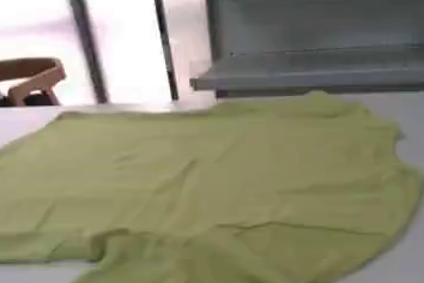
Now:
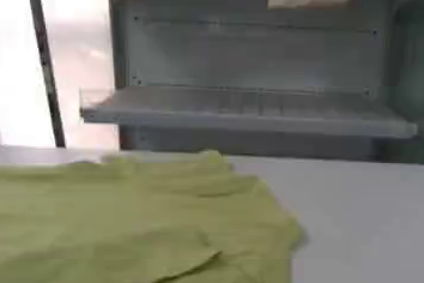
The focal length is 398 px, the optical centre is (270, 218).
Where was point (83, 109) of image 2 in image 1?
[192, 80]
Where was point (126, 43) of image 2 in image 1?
[220, 20]
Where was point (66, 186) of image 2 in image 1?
[219, 119]
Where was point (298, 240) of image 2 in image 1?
[400, 137]
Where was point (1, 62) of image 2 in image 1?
[114, 51]
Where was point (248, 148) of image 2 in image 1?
hidden
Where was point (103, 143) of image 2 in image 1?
hidden
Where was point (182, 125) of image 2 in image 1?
[276, 86]
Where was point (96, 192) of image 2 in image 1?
[242, 121]
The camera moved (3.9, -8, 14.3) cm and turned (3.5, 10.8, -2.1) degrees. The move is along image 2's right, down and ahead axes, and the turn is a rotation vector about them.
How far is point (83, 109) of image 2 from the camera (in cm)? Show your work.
In image 1: (192, 80)
Lens distortion: small
Corrected for the turn = (192, 80) rotated by (-3.5, -10.8, 2.1) degrees = (118, 96)
Disparity in x = 118 - 83 = 35 px
Pixels from centre = 118 - 270 = -152 px
Depth = (focal length * move right - pixels from centre * move ahead) / disparity = (398 * 3.9 - (-152) * 14.3) / 35 = (1552.2 - (-2173.6)) / 35 = 3725.8 / 35 = 106.5 cm
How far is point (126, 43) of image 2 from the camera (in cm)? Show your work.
In image 1: (220, 20)
Lens distortion: small
Corrected for the turn = (220, 20) rotated by (-3.5, -10.8, 2.1) degrees = (151, 39)
Disparity in x = 151 - 126 = 25 px
Pixels from centre = 151 - 270 = -119 px
Depth = (focal length * move right - pixels from centre * move ahead) / disparity = (398 * 3.9 - (-119) * 14.3) / 25 = (1552.2 - (-1701.7)) / 25 = 3253.9 / 25 = 130.2 cm
